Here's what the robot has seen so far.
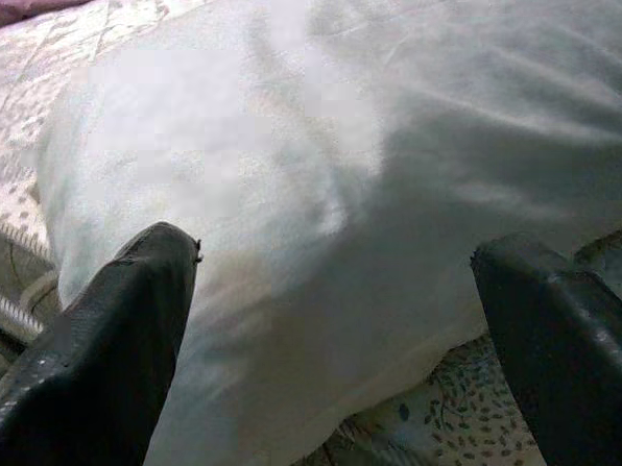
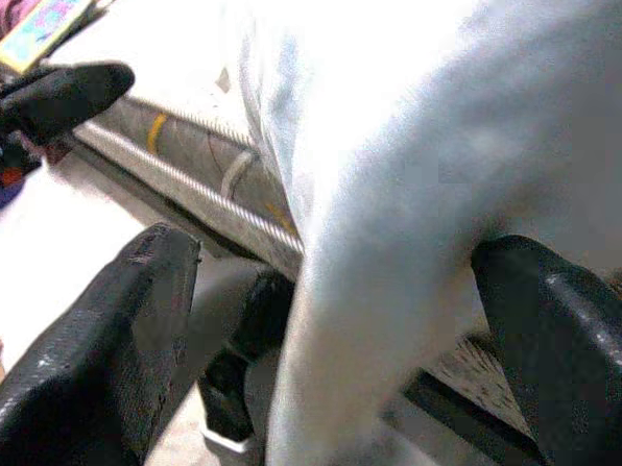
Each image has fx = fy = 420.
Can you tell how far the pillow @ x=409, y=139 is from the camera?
79 millimetres
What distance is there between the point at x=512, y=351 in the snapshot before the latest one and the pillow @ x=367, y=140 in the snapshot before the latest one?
94 millimetres
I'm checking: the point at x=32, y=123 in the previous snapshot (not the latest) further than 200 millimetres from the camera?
Yes
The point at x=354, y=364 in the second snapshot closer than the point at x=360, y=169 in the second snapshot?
No
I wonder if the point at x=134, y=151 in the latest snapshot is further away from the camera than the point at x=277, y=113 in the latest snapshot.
Yes
